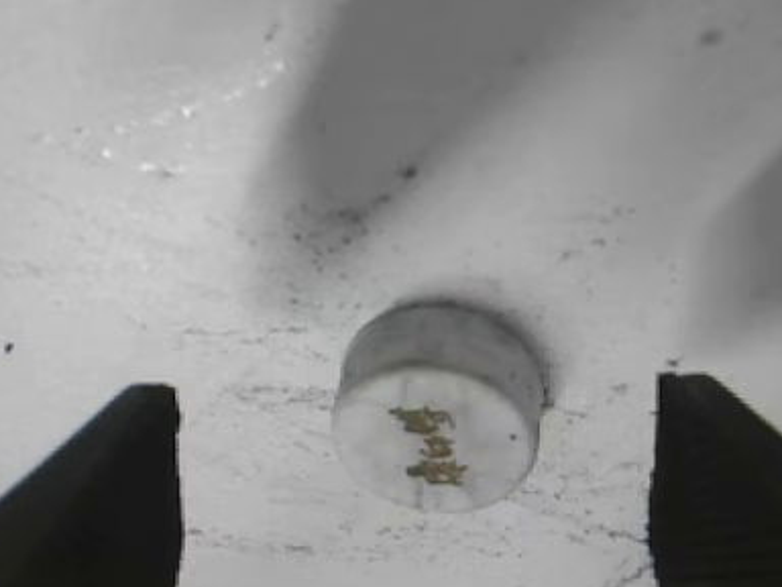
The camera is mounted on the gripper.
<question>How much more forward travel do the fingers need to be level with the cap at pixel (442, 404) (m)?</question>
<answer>Roughly 0.012 metres.</answer>
